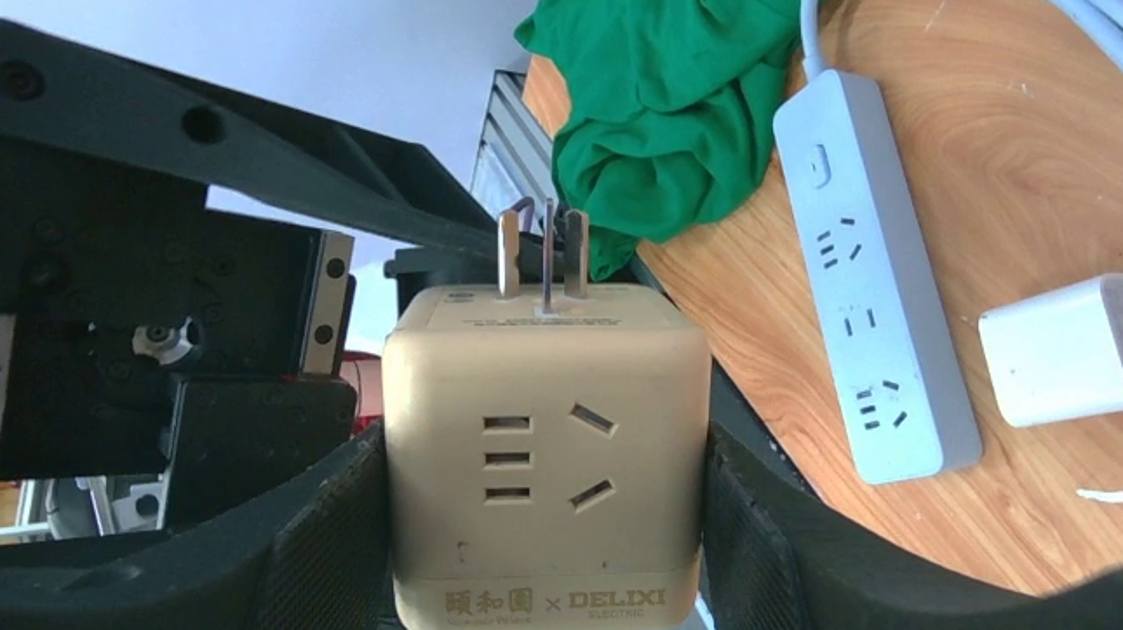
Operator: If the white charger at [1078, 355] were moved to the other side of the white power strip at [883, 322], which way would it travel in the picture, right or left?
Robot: left
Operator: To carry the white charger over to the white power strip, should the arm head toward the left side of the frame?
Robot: yes
